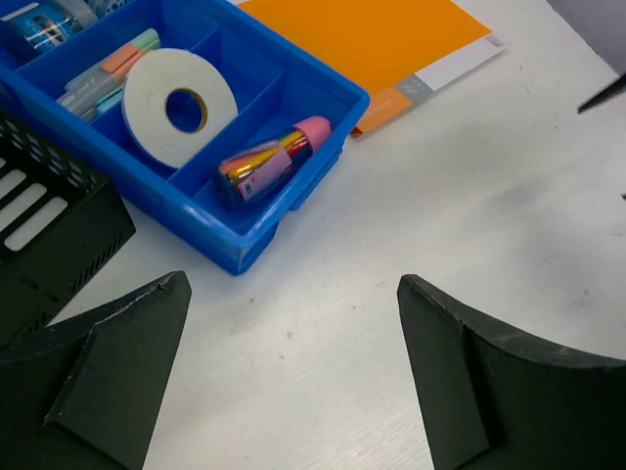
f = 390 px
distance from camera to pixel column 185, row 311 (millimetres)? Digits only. 149
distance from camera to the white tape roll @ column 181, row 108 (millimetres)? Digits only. 402
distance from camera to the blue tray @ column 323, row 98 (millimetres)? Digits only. 374
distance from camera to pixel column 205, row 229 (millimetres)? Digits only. 279
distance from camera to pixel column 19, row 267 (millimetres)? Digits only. 234
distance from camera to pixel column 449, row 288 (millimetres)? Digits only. 383
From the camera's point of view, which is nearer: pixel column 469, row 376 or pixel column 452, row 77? pixel column 469, row 376
